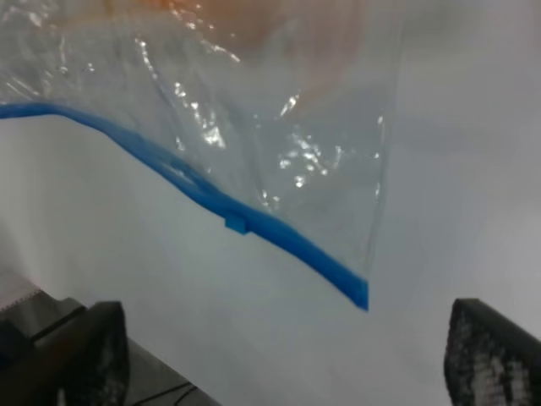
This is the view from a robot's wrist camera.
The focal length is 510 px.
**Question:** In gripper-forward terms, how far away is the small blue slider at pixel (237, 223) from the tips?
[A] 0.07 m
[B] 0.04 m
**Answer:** A

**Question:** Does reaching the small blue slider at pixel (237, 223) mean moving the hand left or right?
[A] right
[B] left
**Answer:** B

